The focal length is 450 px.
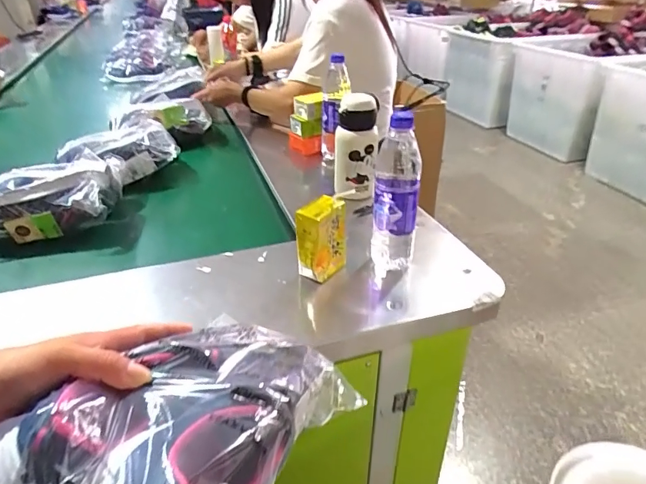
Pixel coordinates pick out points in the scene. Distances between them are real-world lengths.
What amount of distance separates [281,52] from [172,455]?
6.077 feet

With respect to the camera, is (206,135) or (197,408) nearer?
(197,408)

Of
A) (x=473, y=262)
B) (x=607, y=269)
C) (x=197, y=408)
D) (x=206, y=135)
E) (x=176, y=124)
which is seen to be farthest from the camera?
(x=607, y=269)

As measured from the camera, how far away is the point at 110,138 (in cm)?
101.1

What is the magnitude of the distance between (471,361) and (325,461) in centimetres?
87.1

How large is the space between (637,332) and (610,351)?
0.620 ft

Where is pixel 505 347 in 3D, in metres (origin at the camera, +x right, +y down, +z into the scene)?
(0.622, 0.360, 1.544)

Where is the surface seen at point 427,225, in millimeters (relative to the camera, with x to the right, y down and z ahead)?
(186, -30, 808)

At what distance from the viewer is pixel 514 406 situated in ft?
4.362

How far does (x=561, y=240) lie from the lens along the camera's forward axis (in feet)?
7.136

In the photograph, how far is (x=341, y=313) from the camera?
0.616 m

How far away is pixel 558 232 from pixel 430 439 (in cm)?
175.3

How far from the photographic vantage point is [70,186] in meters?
0.775

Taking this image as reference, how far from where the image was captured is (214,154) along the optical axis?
47.31 inches

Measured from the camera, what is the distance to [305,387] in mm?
371

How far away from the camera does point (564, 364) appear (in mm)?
1458

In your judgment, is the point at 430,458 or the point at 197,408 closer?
the point at 197,408

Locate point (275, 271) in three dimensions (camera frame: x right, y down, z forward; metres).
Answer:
(-0.072, 0.045, 0.689)

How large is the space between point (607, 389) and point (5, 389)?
5.127 feet

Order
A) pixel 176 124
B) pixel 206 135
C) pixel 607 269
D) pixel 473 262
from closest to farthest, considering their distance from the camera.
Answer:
pixel 473 262
pixel 176 124
pixel 206 135
pixel 607 269

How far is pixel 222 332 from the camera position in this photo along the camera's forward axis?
0.425 metres

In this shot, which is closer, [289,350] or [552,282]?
[289,350]

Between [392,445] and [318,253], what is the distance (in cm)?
36.7
